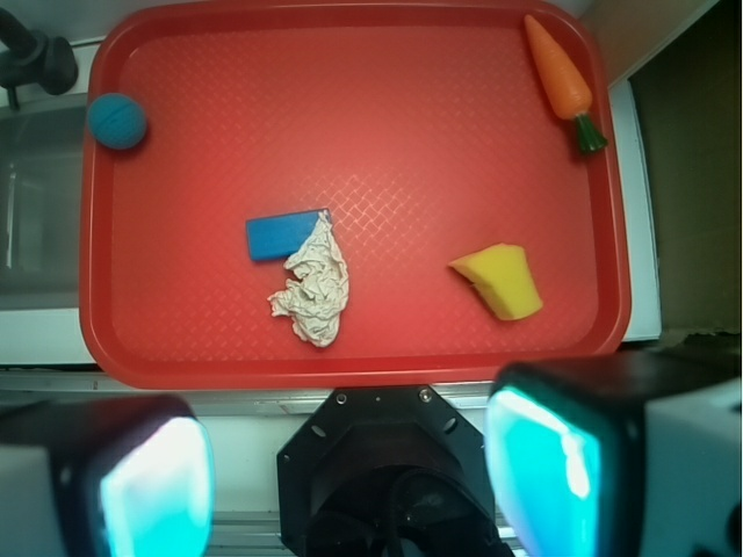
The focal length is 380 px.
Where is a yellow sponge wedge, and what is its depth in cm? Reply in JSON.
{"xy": [503, 281], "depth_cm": 26.8}
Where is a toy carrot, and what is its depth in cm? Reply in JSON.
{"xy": [561, 78], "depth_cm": 27.9}
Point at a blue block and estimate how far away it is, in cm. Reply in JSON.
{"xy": [283, 234], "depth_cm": 27.2}
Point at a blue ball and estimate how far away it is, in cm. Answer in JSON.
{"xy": [116, 121], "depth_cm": 26.0}
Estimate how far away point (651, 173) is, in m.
0.292
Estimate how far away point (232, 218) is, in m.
0.286
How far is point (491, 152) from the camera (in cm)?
29.0
